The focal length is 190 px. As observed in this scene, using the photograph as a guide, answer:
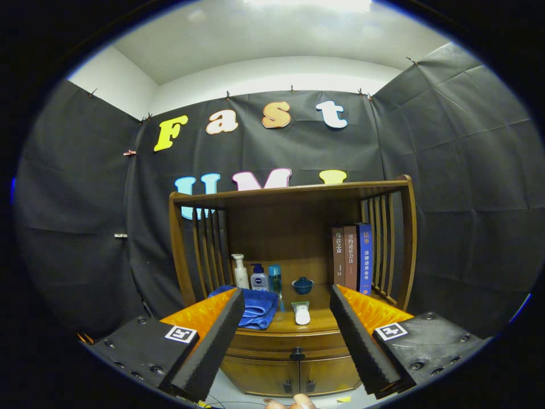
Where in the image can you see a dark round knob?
(297, 355)

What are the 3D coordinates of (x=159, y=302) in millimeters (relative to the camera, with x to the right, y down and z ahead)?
(-867, 816, 1006)

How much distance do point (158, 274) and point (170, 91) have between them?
1.972m

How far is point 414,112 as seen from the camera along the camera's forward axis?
2.602ft

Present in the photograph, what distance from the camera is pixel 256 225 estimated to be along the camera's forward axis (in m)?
0.737

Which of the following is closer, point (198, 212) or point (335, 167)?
point (198, 212)

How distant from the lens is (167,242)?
106.7 cm

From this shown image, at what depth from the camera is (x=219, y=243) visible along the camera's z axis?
64.7 centimetres

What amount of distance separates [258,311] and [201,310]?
1.256 feet

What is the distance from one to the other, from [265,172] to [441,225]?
1067mm

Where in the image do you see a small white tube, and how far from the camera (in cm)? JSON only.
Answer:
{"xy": [302, 313], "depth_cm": 39.3}

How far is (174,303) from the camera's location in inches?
40.76

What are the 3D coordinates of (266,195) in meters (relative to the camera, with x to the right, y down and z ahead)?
(-0.013, -0.024, 0.408)

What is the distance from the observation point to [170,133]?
3.931 feet

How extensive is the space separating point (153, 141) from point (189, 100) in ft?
1.806

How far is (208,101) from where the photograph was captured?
1.257 meters

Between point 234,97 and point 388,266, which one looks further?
point 234,97

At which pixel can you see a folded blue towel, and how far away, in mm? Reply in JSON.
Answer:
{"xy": [259, 310], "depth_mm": 399}

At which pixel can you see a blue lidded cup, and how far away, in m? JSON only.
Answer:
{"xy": [302, 286], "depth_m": 0.561}

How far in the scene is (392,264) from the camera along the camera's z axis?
410 mm

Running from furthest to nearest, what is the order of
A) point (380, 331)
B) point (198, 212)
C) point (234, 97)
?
point (234, 97) → point (198, 212) → point (380, 331)

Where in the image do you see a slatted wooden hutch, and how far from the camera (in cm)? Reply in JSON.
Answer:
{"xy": [291, 193], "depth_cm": 40.3}
